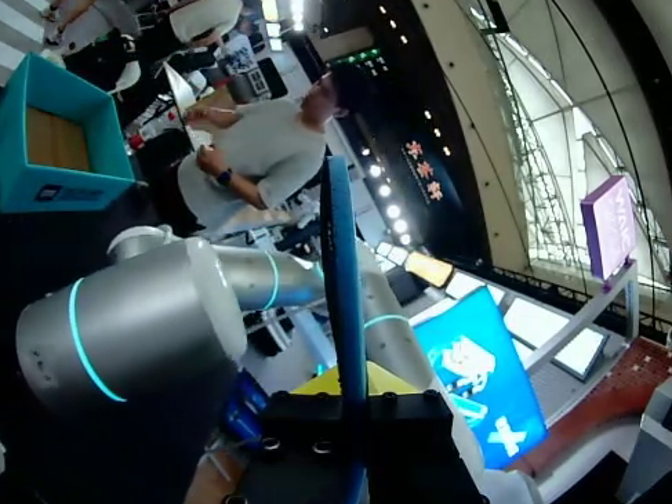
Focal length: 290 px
**Question:** How far away from the viewer does point (520, 464) sit?
A. 94 cm B. 142 cm C. 62 cm
**Answer:** B

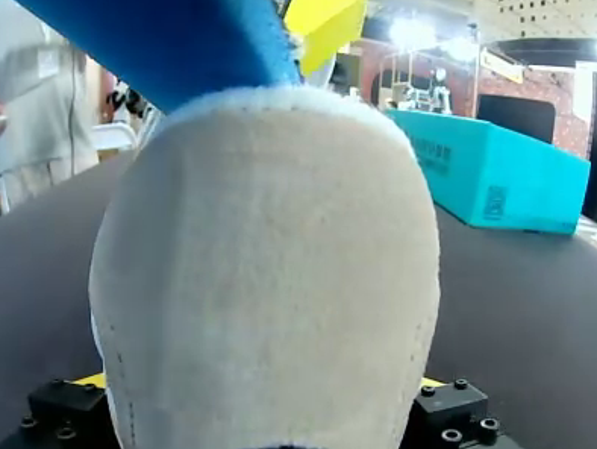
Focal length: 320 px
**Question:** How far away from the viewer does point (79, 351) sit?
A. 6 cm B. 13 cm
**Answer:** B

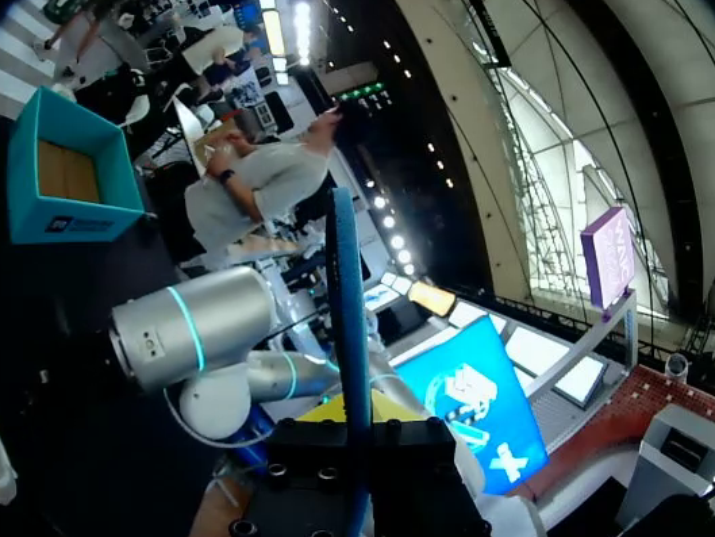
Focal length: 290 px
**Question:** How far away from the viewer does point (446, 81) sit?
A. 115 cm B. 1058 cm C. 240 cm D. 504 cm
**Answer:** D

